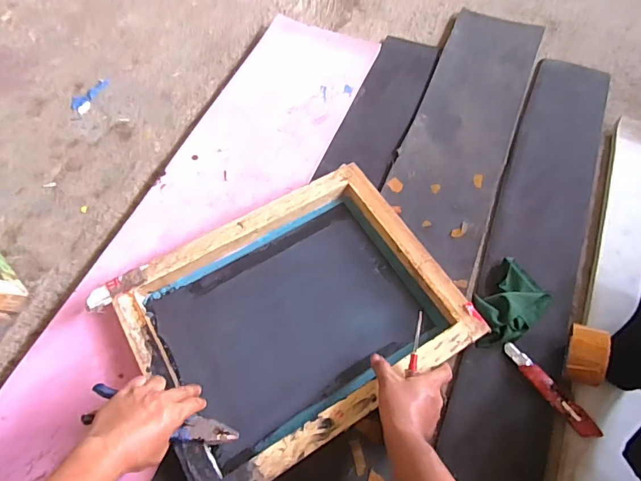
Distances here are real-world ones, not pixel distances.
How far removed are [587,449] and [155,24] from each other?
1.195 meters

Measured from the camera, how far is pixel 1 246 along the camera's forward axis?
775 mm

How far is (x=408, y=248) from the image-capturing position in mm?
735

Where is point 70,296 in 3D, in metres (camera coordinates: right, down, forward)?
(-0.413, 0.092, 0.730)

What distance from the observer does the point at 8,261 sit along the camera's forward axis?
75.7cm

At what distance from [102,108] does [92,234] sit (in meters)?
0.309

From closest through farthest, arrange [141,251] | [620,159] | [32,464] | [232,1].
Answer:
[32,464] < [141,251] < [620,159] < [232,1]

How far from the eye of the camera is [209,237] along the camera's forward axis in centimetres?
73.4

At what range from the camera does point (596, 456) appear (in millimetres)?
610

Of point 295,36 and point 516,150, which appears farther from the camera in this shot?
point 295,36

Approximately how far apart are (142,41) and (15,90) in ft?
0.954

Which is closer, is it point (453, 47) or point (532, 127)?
point (532, 127)

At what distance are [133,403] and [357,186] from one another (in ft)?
1.591

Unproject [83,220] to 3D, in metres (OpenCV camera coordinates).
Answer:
(-0.435, -0.037, 0.812)

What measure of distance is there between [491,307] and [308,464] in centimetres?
36.2

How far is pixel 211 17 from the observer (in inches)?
42.27

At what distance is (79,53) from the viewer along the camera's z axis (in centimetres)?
100.8

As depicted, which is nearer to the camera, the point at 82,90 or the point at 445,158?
the point at 445,158

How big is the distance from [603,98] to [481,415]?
2.418 feet

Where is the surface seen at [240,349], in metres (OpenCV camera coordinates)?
(-0.131, 0.179, 0.726)

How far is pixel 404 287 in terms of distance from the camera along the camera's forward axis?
732 mm

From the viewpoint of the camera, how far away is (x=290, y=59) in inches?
38.80

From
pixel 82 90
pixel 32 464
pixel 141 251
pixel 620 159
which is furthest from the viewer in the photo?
pixel 82 90
